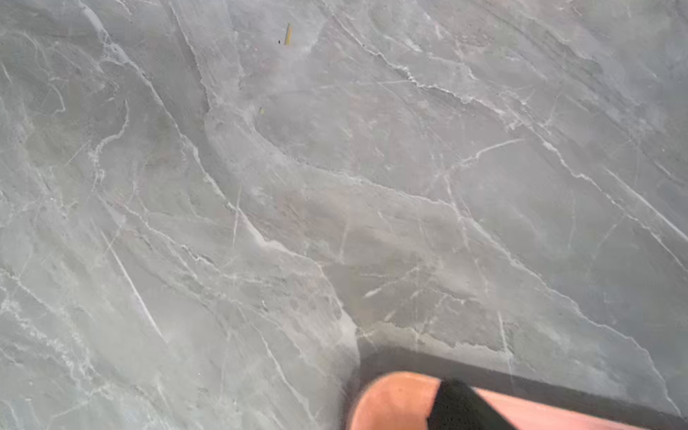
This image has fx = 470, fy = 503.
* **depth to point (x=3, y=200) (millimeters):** 230
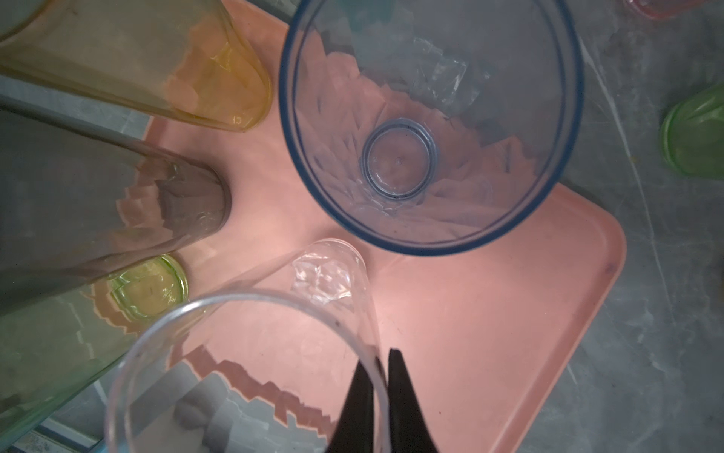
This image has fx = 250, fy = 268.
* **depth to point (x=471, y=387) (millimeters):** 224
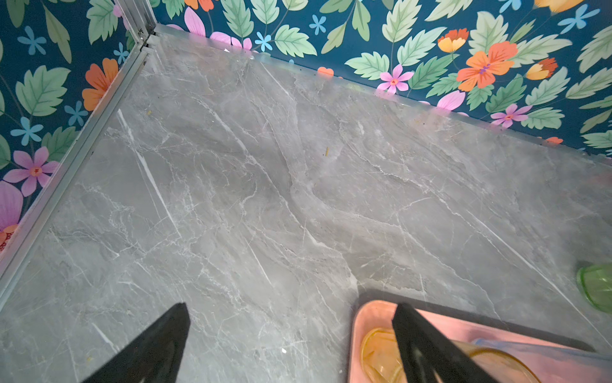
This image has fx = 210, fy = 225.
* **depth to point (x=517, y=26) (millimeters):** 309
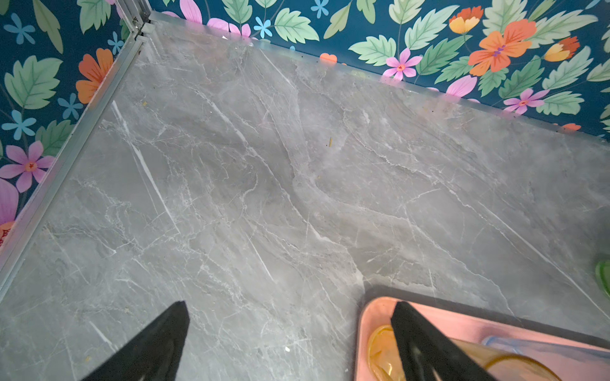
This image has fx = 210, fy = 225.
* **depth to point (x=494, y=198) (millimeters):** 336
